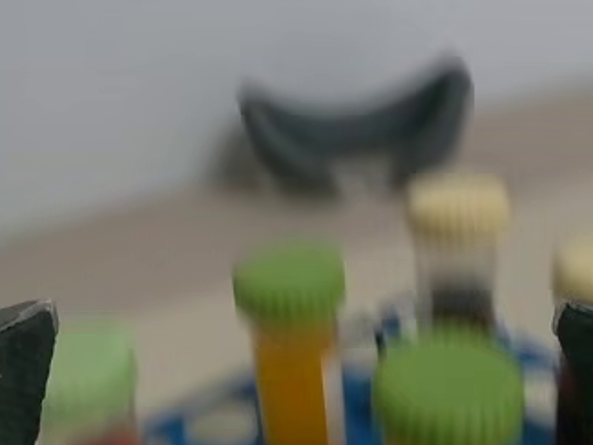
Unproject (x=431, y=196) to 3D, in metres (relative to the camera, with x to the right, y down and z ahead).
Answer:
(0.045, -0.009, 0.251)

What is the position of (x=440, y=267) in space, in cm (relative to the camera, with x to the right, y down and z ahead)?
(4.9, 1.6, 25.0)

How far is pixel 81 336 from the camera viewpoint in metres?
0.193

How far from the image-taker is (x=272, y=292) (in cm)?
21.2

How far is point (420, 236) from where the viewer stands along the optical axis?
24.8 centimetres

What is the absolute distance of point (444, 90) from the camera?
1.945ft

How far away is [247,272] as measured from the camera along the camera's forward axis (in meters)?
0.219

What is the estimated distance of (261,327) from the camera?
0.216 m

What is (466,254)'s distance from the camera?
0.812 feet

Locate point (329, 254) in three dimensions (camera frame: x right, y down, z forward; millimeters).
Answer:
(10, 10, 228)

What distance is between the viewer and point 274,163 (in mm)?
574

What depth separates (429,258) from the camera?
25.0cm
